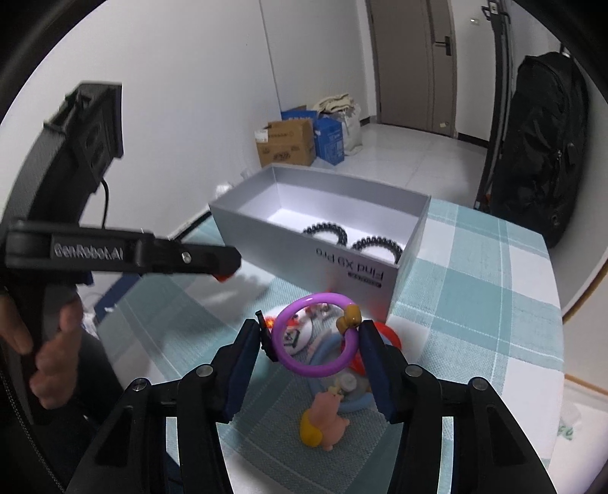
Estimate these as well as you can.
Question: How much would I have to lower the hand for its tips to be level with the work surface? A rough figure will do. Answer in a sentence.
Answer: I'd estimate 36 millimeters.

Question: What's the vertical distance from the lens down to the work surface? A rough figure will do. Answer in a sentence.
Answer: It's 153 millimeters up.

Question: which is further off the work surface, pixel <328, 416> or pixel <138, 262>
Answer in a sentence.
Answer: It's pixel <138, 262>.

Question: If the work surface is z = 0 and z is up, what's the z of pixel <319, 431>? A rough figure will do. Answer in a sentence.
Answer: Its height is 17 millimeters.

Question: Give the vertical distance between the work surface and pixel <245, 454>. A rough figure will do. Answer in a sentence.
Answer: It's 0 millimeters up.

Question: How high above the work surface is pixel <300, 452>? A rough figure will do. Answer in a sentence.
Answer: It's 0 millimeters up.

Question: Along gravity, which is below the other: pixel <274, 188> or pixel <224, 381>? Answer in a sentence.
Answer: Pixel <274, 188> is lower.

